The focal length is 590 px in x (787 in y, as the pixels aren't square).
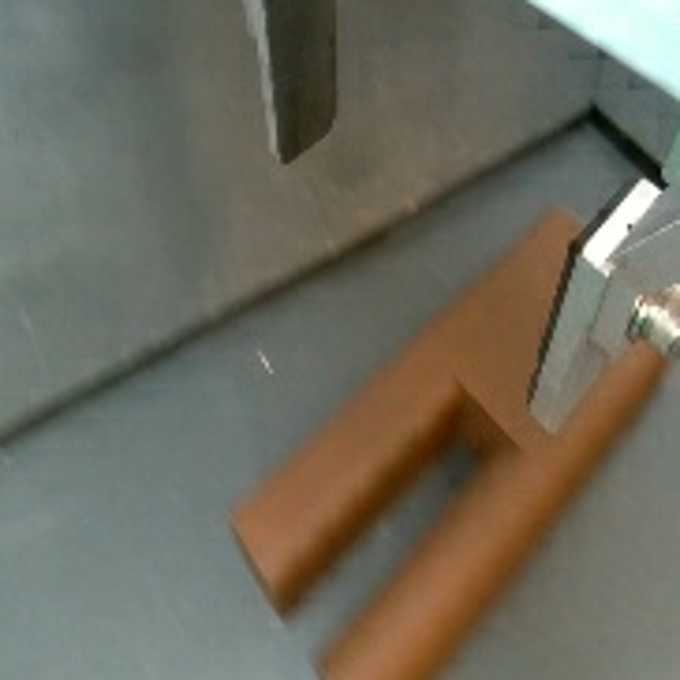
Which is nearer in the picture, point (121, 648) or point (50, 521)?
point (121, 648)

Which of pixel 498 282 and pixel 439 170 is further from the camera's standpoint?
pixel 439 170

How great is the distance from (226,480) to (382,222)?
0.340ft

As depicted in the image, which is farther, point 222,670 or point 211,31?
point 211,31

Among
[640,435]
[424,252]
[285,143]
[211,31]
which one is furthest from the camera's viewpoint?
[424,252]

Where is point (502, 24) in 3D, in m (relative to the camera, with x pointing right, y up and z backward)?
(0.073, 0.106, -0.260)

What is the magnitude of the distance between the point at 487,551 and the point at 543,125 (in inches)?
6.78

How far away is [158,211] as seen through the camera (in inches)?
8.68

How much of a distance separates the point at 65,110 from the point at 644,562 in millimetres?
223

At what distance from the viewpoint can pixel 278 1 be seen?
14.9 cm

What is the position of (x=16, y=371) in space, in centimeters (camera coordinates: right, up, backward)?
(-11.2, -0.8, -20.9)

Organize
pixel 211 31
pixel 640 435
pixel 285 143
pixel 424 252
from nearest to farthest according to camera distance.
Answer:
pixel 285 143
pixel 640 435
pixel 211 31
pixel 424 252

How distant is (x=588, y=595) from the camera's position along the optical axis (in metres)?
0.17

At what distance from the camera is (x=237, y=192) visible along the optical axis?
0.750 feet

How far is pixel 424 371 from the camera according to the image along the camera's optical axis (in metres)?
0.19

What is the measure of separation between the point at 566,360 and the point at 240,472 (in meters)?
0.12

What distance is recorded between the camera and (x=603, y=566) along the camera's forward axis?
6.94 inches

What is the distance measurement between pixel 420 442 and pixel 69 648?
4.56 inches

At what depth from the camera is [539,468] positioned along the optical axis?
0.17m

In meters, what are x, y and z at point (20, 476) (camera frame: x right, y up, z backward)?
(-0.111, -0.036, -0.209)

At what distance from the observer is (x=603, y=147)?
0.908 feet

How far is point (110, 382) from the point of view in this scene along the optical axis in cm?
22.3
